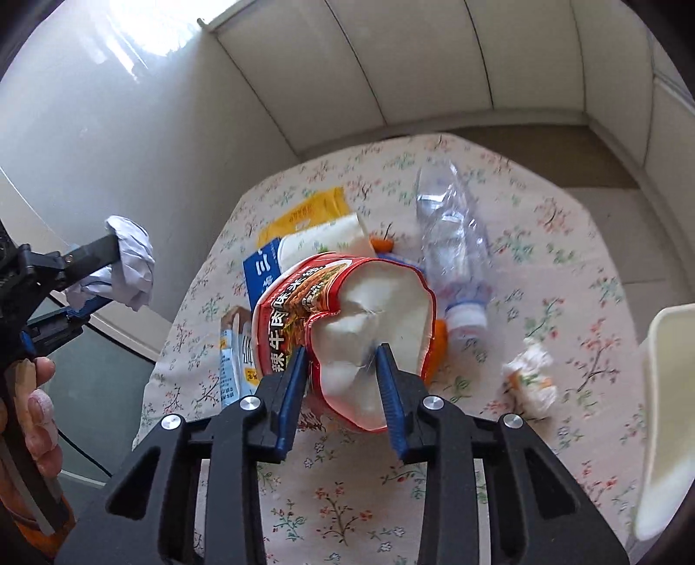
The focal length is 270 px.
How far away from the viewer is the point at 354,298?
0.391 feet

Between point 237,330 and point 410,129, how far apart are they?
3.032 ft

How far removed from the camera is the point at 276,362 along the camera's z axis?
0.12 m

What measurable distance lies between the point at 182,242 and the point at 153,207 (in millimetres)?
118

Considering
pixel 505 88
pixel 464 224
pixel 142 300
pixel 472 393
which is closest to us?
pixel 142 300

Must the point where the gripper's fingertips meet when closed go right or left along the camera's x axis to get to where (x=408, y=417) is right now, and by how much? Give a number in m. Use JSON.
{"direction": "right", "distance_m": 0.018}

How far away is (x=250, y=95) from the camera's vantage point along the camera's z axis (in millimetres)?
746

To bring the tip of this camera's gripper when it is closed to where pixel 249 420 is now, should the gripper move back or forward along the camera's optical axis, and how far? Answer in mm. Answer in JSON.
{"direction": "back", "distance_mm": 61}

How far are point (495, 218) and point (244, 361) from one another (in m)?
0.29

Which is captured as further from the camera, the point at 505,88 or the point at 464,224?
the point at 505,88

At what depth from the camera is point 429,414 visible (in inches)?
2.72

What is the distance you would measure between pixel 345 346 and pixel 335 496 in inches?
6.18

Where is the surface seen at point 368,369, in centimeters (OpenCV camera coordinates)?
(1.2, 3.7, 11.8)

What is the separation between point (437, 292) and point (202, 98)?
2.737 feet

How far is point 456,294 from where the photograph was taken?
187mm

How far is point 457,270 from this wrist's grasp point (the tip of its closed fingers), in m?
0.12

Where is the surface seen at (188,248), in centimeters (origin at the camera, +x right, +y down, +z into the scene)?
(-38.1, -9.5, 57.8)

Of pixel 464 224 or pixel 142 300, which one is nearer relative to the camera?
pixel 142 300

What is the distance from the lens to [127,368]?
1.081 ft

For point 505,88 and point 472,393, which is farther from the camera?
point 505,88

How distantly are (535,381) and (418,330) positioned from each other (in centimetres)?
10.2

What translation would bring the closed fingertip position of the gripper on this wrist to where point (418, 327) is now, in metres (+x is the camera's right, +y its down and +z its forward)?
(0.038, -0.016, 0.005)

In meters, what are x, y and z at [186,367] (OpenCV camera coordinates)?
(-0.220, 0.113, 0.320)

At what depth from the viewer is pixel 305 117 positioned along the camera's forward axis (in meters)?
0.85

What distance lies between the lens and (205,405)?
27.5cm

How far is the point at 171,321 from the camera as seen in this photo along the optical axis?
1.705 feet

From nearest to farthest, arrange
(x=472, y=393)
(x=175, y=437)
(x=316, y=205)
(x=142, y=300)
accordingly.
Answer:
(x=175, y=437), (x=142, y=300), (x=472, y=393), (x=316, y=205)
